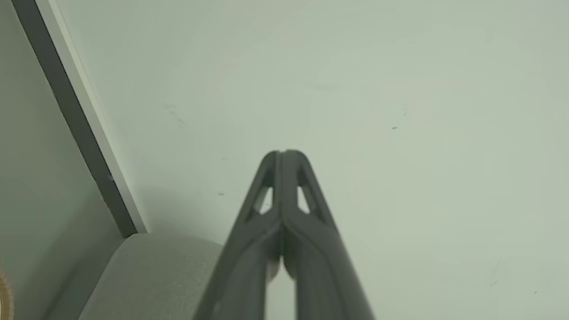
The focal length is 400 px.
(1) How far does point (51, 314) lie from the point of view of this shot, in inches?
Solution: roughly 26.6 in
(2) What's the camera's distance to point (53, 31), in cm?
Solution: roughly 58.8 cm
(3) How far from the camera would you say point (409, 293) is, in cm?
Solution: roughly 88.7 cm
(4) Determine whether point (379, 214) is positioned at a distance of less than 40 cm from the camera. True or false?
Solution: false
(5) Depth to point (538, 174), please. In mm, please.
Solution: roughly 708 mm
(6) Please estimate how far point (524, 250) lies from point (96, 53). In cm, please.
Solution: roughly 86.4 cm
